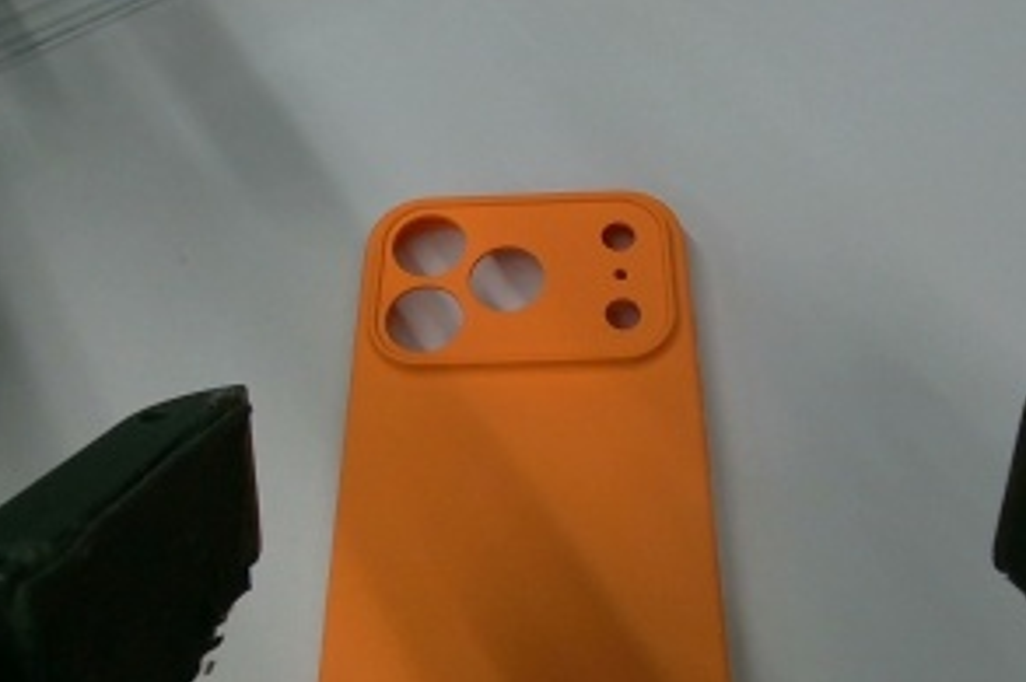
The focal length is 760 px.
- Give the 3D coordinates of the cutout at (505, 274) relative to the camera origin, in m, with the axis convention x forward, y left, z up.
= (0.175, 0.010, 0.019)
